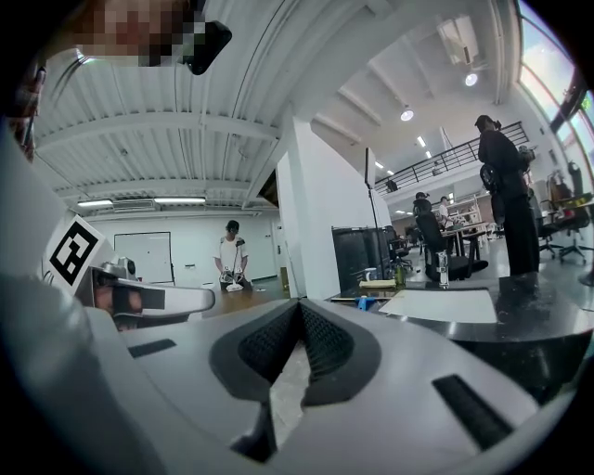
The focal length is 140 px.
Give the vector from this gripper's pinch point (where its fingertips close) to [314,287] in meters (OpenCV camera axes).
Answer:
(0.138, 0.435, 1.103)

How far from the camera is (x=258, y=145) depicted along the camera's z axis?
212.8 centimetres

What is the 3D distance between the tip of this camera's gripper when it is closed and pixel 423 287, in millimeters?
846

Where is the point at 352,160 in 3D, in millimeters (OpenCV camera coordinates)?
(2514, -3451, 6053)

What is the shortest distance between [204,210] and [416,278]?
551.8 centimetres

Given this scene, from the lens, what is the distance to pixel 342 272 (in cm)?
150.9

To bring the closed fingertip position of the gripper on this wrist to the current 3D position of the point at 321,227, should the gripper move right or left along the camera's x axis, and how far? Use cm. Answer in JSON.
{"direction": "right", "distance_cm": 20.9}

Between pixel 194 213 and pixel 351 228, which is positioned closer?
pixel 351 228

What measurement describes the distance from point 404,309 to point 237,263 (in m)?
1.801

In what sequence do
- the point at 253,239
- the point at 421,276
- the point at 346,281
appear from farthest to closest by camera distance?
1. the point at 253,239
2. the point at 421,276
3. the point at 346,281

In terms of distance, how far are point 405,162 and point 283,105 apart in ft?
20.973

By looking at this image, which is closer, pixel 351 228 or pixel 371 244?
pixel 351 228

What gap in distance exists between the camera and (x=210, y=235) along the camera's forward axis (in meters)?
3.906

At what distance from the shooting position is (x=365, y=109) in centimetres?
440.2

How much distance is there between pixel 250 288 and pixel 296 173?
1512 millimetres

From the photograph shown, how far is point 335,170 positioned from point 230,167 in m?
2.299

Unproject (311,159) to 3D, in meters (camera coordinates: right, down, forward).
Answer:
(0.124, -0.784, 1.382)

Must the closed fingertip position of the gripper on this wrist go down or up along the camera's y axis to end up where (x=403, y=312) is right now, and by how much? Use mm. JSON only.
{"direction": "down", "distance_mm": 253}

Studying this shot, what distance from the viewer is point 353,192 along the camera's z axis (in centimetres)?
319.4

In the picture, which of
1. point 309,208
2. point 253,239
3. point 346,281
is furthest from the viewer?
point 253,239

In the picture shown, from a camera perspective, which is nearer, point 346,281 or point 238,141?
point 346,281

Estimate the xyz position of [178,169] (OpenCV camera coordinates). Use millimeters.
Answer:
(-2406, -1269, 2133)

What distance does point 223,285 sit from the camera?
5.412 feet

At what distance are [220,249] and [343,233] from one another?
1.587 meters

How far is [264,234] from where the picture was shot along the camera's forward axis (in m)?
4.799

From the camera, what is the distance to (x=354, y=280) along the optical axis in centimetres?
155.4

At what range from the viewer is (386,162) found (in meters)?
5.806
